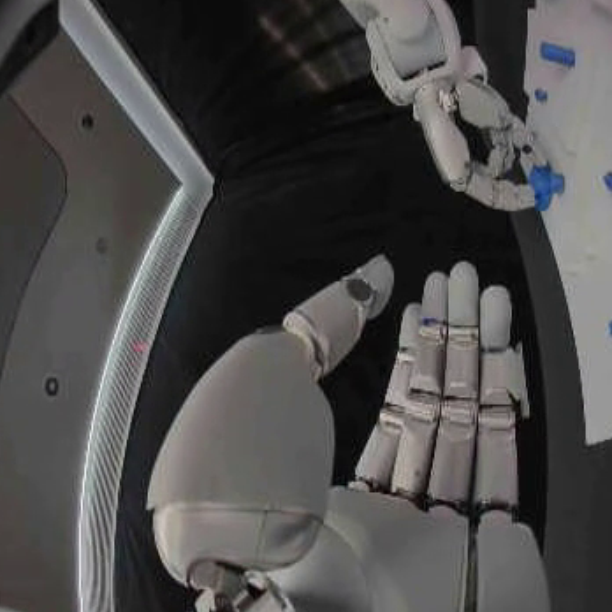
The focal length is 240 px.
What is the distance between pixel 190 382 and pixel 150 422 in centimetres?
40.2

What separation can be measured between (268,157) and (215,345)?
3.555ft

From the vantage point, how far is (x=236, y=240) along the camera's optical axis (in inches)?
52.98

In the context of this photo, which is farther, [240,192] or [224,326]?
[240,192]

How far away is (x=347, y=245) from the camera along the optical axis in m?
0.936

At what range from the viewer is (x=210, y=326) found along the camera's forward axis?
116.0 cm

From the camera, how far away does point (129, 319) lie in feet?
3.996

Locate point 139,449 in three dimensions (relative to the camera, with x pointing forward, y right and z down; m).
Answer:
(1.075, -0.966, 0.595)

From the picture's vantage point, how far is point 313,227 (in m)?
1.070

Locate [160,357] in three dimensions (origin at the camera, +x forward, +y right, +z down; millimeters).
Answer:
(1311, -892, 221)

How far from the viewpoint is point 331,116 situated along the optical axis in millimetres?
1243

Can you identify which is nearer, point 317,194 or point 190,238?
point 317,194

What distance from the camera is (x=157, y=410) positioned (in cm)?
114.3

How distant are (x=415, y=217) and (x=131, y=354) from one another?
5.169 feet

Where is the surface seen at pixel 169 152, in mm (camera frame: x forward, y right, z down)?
(1408, -937, -854)

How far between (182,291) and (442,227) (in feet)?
4.813

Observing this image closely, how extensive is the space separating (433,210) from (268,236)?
0.776 metres

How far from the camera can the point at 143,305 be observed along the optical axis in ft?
4.300

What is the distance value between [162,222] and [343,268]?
4.283 ft

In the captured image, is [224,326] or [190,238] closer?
[224,326]

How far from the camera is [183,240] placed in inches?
64.27
